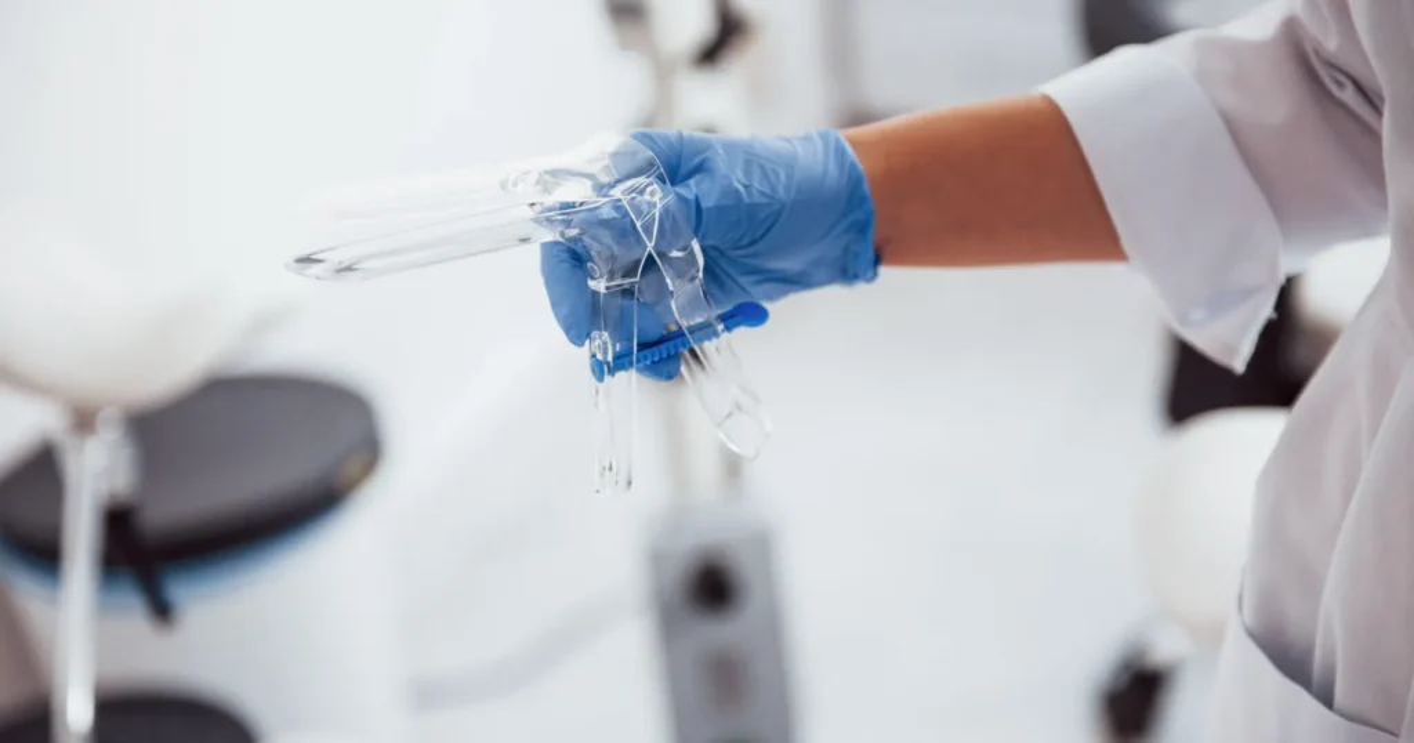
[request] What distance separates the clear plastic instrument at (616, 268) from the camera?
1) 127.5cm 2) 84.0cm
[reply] 2) 84.0cm
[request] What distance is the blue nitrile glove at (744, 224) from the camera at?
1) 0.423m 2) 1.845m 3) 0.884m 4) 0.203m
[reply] 3) 0.884m
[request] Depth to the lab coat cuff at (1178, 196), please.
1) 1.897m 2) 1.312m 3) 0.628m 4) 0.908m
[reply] 4) 0.908m
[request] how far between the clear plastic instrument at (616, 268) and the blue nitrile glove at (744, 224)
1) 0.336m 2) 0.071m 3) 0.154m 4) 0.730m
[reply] 2) 0.071m
